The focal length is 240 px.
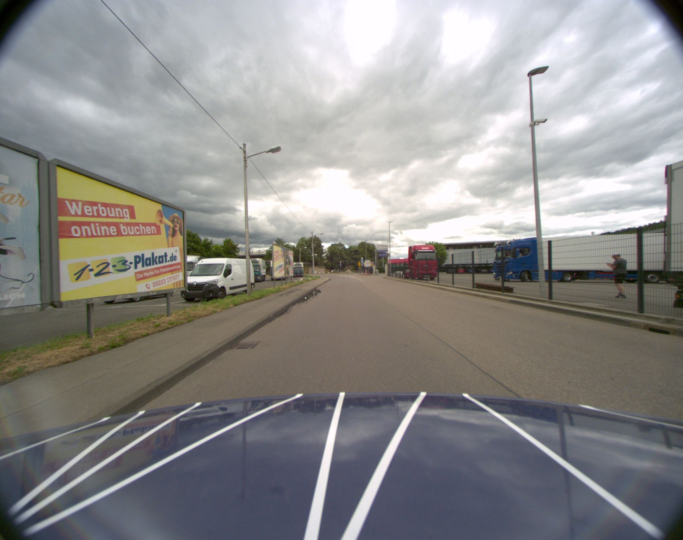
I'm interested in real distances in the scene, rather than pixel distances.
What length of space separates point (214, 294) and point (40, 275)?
8.57 meters

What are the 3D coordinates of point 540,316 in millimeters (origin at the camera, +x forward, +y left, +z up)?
(7677, -6326, -1383)

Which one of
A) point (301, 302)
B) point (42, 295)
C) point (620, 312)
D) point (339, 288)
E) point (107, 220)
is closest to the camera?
point (42, 295)

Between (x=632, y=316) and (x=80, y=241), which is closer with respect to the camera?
(x=80, y=241)

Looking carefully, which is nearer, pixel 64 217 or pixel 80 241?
pixel 64 217

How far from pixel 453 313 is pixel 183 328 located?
28.7 ft

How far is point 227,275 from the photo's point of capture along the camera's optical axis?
13.8 meters

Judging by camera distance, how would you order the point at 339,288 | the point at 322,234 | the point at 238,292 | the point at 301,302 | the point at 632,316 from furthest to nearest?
the point at 322,234 → the point at 339,288 → the point at 238,292 → the point at 301,302 → the point at 632,316

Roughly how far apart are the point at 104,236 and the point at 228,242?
75723mm

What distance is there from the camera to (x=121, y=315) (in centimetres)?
986

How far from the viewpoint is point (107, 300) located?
546 cm

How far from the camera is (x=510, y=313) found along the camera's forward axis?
8276 mm

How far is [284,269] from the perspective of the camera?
21.6m

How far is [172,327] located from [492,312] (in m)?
10.3

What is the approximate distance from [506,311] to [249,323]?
8.85 metres

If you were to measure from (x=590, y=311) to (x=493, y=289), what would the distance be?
515 centimetres

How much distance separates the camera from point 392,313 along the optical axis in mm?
8770

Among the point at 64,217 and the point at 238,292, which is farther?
the point at 238,292

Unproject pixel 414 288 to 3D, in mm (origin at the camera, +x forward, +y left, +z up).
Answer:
(18912, -5678, -1222)

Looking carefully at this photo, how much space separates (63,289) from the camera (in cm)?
460

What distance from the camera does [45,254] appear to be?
4.28 metres

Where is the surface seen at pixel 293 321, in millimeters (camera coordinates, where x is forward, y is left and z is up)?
(8353, 1713, -1683)

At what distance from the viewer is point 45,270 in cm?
430
